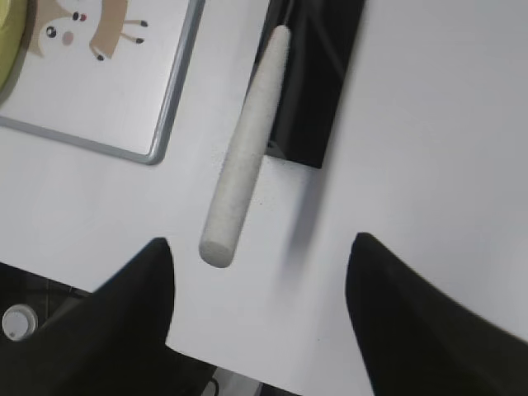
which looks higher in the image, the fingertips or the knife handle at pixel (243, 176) The knife handle at pixel (243, 176) is higher in the image.
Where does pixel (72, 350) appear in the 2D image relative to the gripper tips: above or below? Pixel (72, 350) appears below the gripper tips in the 2D image.
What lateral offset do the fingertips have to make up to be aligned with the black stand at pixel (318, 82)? Estimate: 5.2cm right.
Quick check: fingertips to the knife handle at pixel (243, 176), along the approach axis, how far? Roughly 8.4cm.
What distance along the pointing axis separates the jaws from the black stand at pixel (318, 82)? Approximately 24.2cm.
